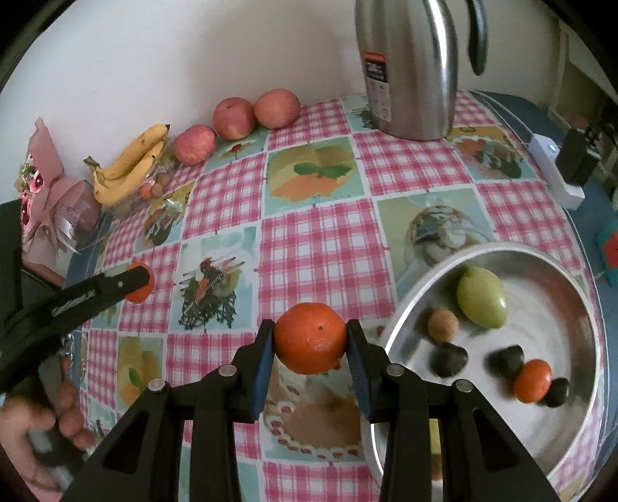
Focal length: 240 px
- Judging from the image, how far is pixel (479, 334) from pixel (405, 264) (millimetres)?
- The real-world distance between pixel (479, 334) and pixel (405, 264) is approximately 89 millimetres.
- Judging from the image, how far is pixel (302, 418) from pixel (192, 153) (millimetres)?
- The real-world distance between pixel (302, 418) and pixel (192, 153) is approximately 391 millimetres.
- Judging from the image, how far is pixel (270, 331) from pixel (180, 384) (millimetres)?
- The real-world distance between pixel (270, 331) and pixel (180, 384) is approximately 174 millimetres.
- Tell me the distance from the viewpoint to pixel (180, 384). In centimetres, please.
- From where the picture was taken, pixel (180, 384) is about 19.9 centimetres away.
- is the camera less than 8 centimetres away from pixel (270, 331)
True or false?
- false
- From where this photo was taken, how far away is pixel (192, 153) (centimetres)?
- Pixel (192, 153) sits 32.2 centimetres from the camera.
